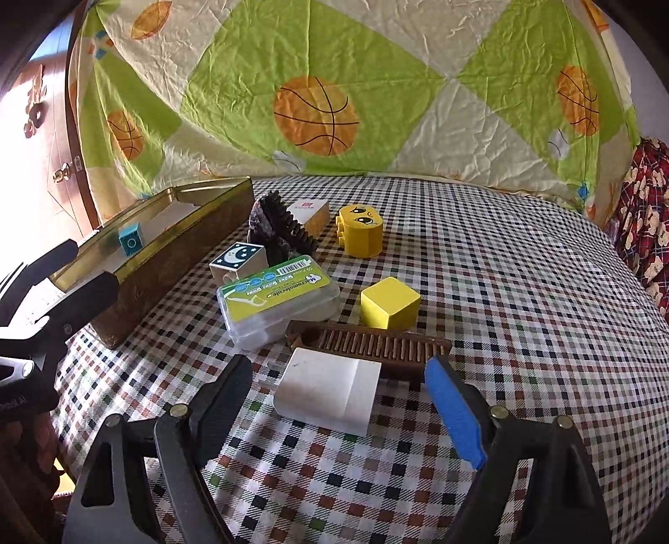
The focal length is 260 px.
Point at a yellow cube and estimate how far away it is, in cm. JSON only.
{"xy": [390, 302], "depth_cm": 15.3}
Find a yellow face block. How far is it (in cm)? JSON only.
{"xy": [361, 230], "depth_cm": 22.1}
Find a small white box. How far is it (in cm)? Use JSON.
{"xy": [311, 211], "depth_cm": 26.9}
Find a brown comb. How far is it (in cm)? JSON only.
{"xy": [372, 345], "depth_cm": 13.9}
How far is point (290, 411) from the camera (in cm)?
11.1
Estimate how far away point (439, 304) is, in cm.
18.5
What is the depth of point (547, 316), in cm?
16.4
